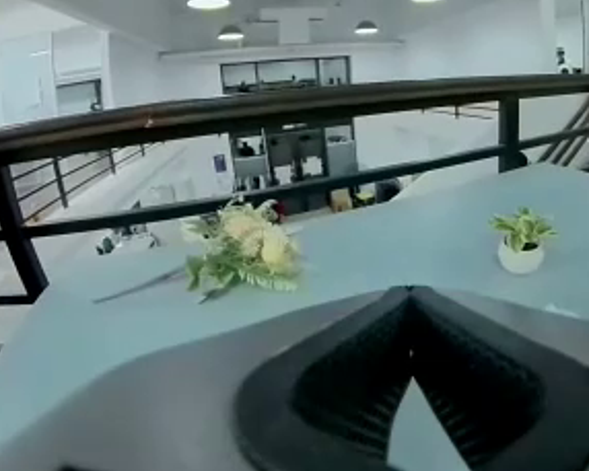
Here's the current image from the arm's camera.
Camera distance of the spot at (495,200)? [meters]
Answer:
about 0.56 meters
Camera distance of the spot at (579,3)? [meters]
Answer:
about 2.50 meters
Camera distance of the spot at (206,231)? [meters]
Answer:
about 0.51 meters
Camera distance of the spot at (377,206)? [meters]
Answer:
about 0.66 meters
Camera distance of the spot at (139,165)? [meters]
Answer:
about 4.73 meters
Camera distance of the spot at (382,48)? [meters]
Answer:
about 5.47 meters
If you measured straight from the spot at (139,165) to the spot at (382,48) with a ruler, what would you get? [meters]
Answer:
about 5.02 meters
